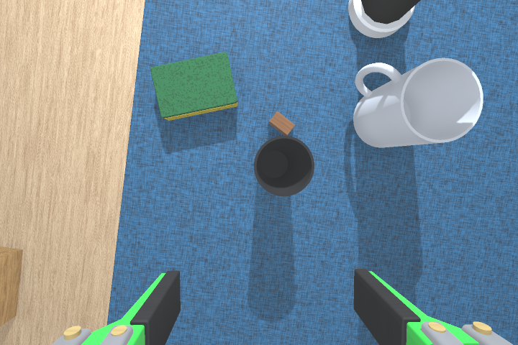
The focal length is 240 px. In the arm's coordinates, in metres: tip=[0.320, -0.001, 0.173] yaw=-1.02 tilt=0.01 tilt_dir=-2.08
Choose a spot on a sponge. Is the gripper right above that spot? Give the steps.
Sponge: at (194, 86)
Where the gripper would land: (253, 203)
Gap right in the image ≈ -0.083 m
Gap up in the image ≈ 0.169 m
Image right, in the arm's axes = (cos(yaw), sin(yaw)) = (cos(-1.02), sin(-1.02)) = (0.523, -0.852)
Image up, in the arm's axes = (-sin(yaw), cos(yaw)) = (0.852, 0.523)
Move = gap right × image right + gap up × image up = -0.083 × (0.523, -0.852) + 0.169 × (0.852, 0.523) = (0.101, 0.159) m
Target = tip + move = (0.320, -0.001) + (0.101, 0.159) = (0.421, 0.158) m
Length of the move = √(0.101² + 0.159²) = 0.188 m
Lined up (within 0.02 m)? 0.188 ≥ 0.02, so no
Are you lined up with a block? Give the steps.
Block: at (281, 123)
Where the gripper would land: (253, 203)
Gap right in the image ≈ 0.041 m
Gap up in the image ≈ 0.119 m
Image right, in the arm's axes = (cos(yaw), sin(yaw)) = (cos(-1.02), sin(-1.02)) = (0.523, -0.852)
Image up, in the arm's axes = (-sin(yaw), cos(yaw)) = (0.852, 0.523)
Move = gap right × image right + gap up × image up = 0.041 × (0.523, -0.852) + 0.119 × (0.852, 0.523) = (0.123, 0.027) m
Target = tip + move = (0.320, -0.001) + (0.123, 0.027) = (0.443, 0.026) m
Length of the move = √(0.123² + 0.027²) = 0.126 m
Lined up (within 0.02 m)? 0.126 ≥ 0.02, so no
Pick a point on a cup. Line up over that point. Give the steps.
Cup: at (283, 166)
Where the gripper would land: (253, 203)
Gap right in the image ≈ 0.046 m
Gap up in the image ≈ 0.057 m
Image right, in the arm's axes = (cos(yaw), sin(yaw)) = (cos(-1.02), sin(-1.02)) = (0.523, -0.852)
Image up, in the arm's axes = (-sin(yaw), cos(yaw)) = (0.852, 0.523)
Move = gap right × image right + gap up × image up = 0.046 × (0.523, -0.852) + 0.057 × (0.852, 0.523) = (0.073, -0.009) m
Target = tip + move = (0.320, -0.001) + (0.073, -0.009) = (0.393, -0.010) m
Length of the move = √(0.073² + (-0.009)²) = 0.074 m
Lined up before the move (within 0.02 m)? 0.074 ≥ 0.02, so no
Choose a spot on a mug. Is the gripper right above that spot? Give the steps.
Mug: at (427, 104)
Where the gripper would land: (253, 203)
Gap right in the image ≈ 0.237 m
Gap up in the image ≈ 0.143 m
Image right, in the arm's axes = (cos(yaw), sin(yaw)) = (cos(-1.02), sin(-1.02)) = (0.523, -0.852)
Image up, in the arm's axes = (-sin(yaw), cos(yaw)) = (0.852, 0.523)
Move = gap right × image right + gap up × image up = 0.237 × (0.523, -0.852) + 0.143 × (0.852, 0.523) = (0.246, -0.127) m
Target = tip + move = (0.320, -0.001) + (0.246, -0.127) = (0.566, -0.128) m
Length of the move = √(0.246² + (-0.127)²) = 0.277 m
Lined up (within 0.02 m)? 0.277 ≥ 0.02, so no
